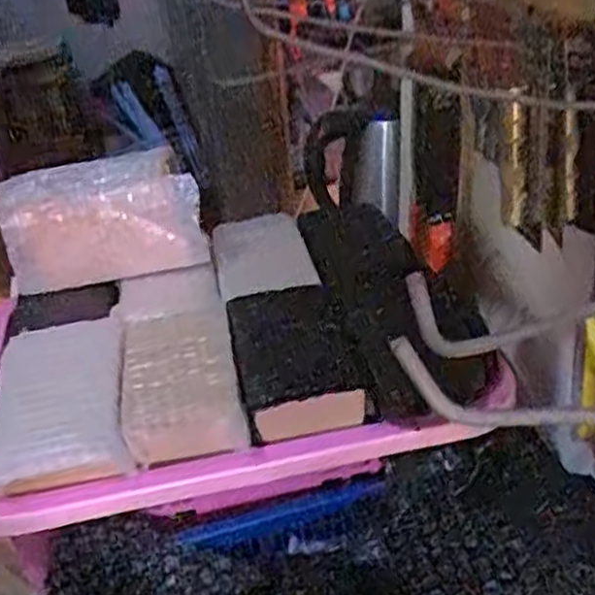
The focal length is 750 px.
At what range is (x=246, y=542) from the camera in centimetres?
53.3

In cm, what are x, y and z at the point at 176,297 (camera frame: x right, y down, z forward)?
(-10.1, 0.0, 63.4)

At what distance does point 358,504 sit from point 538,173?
0.864ft

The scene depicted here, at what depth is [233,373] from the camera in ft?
1.77

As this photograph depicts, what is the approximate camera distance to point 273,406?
0.51 meters

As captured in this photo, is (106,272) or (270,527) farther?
(106,272)

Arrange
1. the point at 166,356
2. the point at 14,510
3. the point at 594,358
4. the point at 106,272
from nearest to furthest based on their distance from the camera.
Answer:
the point at 594,358
the point at 14,510
the point at 166,356
the point at 106,272

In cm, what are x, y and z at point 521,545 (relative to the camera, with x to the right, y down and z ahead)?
(14.0, 15.4, 46.5)

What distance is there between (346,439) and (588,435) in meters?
0.16

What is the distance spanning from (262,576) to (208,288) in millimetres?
242

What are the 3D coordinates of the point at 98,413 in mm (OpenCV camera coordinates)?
(-135, 78, 515)

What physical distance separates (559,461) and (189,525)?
0.845ft

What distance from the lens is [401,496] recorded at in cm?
54.0

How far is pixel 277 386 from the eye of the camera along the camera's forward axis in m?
0.52

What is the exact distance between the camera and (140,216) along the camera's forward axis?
0.64m

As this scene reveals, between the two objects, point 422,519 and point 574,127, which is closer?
point 574,127

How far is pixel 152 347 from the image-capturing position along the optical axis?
0.57 m

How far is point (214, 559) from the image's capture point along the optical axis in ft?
1.72

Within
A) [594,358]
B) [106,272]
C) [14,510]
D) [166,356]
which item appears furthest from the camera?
[106,272]

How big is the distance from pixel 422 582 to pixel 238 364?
19.4 centimetres

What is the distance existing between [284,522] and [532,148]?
31.0 cm

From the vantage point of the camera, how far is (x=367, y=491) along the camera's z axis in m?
0.55

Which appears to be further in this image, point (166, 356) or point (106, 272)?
point (106, 272)
